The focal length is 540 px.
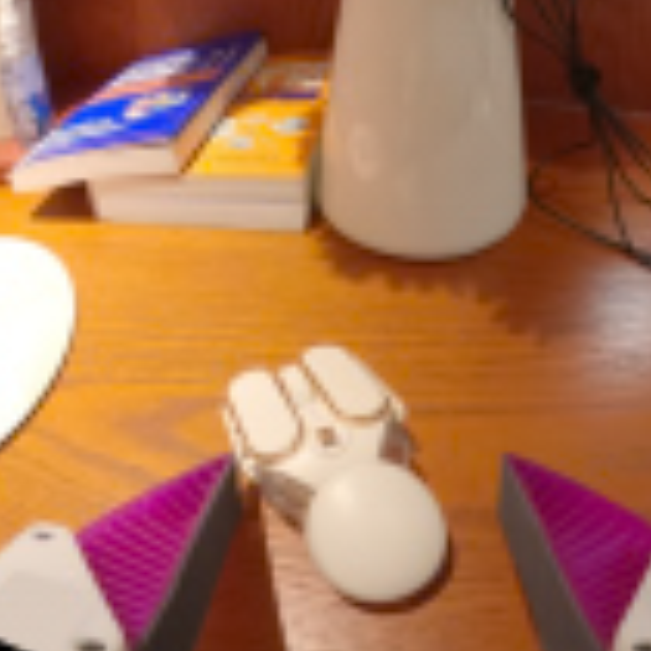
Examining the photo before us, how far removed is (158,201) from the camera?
0.33 metres

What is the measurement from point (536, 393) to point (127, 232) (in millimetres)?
269

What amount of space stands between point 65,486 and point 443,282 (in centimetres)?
21.7

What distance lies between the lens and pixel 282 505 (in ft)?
0.62

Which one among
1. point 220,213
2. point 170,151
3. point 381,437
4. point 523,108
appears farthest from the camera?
point 523,108

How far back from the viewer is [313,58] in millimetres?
432

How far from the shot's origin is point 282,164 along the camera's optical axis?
31.2 cm

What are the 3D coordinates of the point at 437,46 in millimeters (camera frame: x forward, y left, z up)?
(226, -52, 130)

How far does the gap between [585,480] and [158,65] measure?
455 millimetres

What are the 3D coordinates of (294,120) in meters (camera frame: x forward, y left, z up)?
(0.351, 0.022, 0.138)

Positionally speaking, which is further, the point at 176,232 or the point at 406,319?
the point at 176,232

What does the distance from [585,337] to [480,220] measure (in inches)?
3.38

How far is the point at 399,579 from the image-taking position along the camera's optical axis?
15.5cm

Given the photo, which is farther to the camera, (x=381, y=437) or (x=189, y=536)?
(x=381, y=437)

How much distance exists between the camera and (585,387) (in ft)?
0.76

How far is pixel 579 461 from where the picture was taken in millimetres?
205

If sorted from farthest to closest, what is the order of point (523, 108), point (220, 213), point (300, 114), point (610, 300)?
point (523, 108) → point (300, 114) → point (220, 213) → point (610, 300)

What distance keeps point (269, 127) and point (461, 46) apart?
0.16 metres

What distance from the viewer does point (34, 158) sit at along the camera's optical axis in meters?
0.33

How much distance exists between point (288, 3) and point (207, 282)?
0.926 ft

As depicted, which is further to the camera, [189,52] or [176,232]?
[189,52]

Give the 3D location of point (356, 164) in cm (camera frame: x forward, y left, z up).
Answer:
(27.9, -1.6, 8.5)

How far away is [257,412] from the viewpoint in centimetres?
19.3
